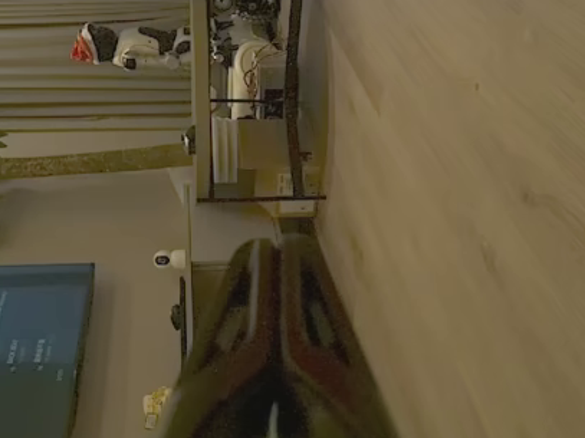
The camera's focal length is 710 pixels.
**Question:** How far into the scene is the surface at (46, 184), counting from the camera?
[A] 498 cm
[B] 1065 cm
[C] 340 cm
[D] 728 cm
**Answer:** C

**Question:** Distance from camera to the surface at (489, 339): does it exceed 200 cm?
[A] No
[B] Yes
**Answer:** A

**Question:** Between the surface at (367, 313) and the surface at (555, 273), which is further from where the shot was taken?
[A] the surface at (555, 273)
[B] the surface at (367, 313)
**Answer:** B

**Question:** Tell me if the surface at (124, 15) is nearer to the camera than 190 cm.
[A] No
[B] Yes
**Answer:** A

**Question:** Tell me the distance from the viewpoint to the surface at (17, 325).
[A] 513 cm
[B] 365 cm
[C] 260 cm
[D] 185 cm
**Answer:** C

**Question:** If you stretched a string from the surface at (367, 313) straight to the surface at (555, 273), how long would it be?
[A] 111 cm
[B] 62 cm
**Answer:** A

